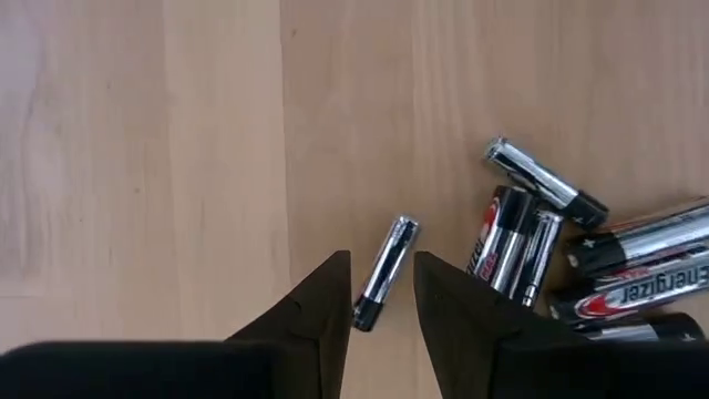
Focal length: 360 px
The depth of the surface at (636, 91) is 0.115 m.
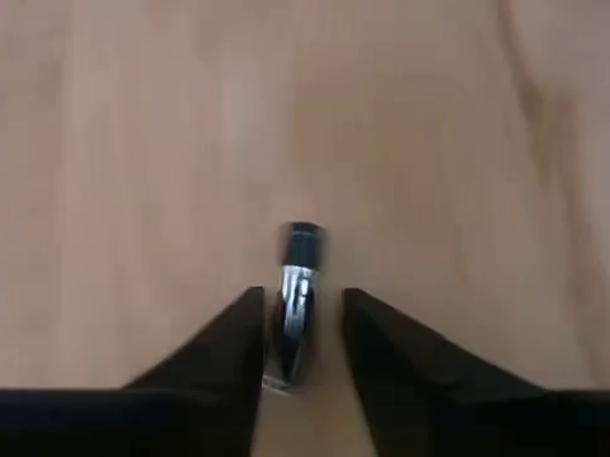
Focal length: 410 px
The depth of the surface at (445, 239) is 0.106 m.
